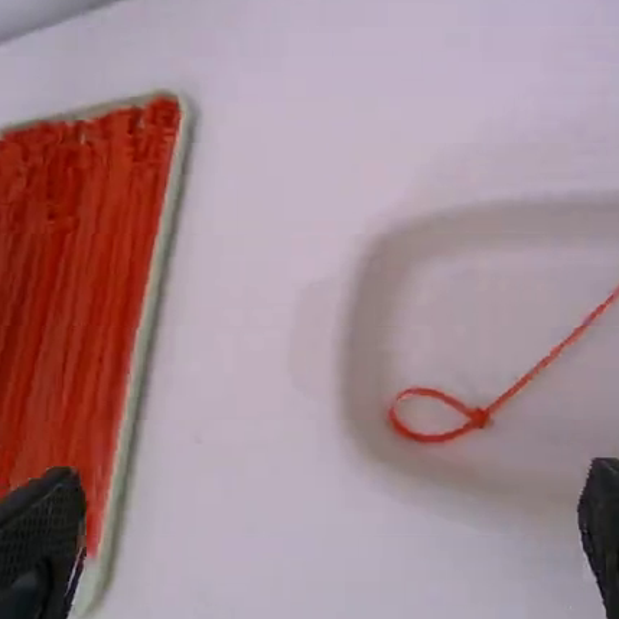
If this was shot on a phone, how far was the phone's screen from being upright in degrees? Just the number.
58
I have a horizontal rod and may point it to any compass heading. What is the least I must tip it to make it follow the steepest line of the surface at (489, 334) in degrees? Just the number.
1
